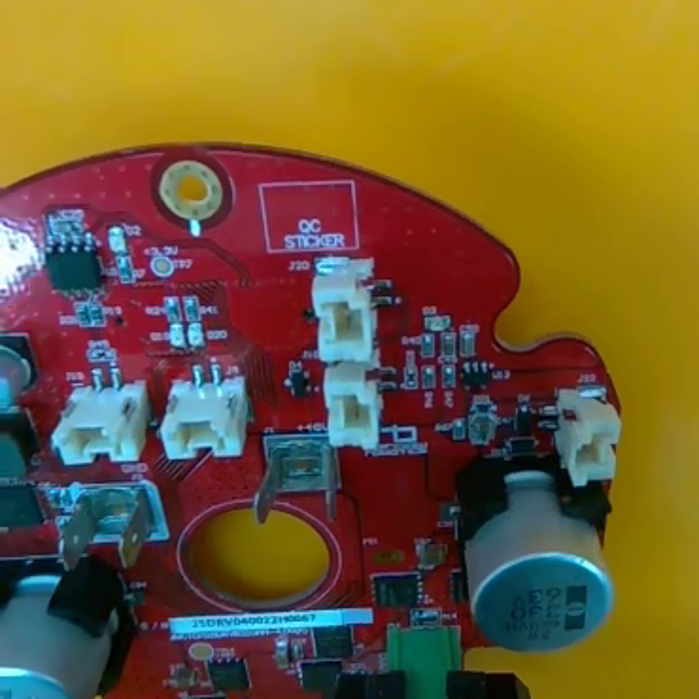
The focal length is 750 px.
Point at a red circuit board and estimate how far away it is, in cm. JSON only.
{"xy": [250, 278], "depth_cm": 7.6}
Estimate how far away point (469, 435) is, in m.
0.087
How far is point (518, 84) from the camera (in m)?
0.083
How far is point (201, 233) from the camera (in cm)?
7.3
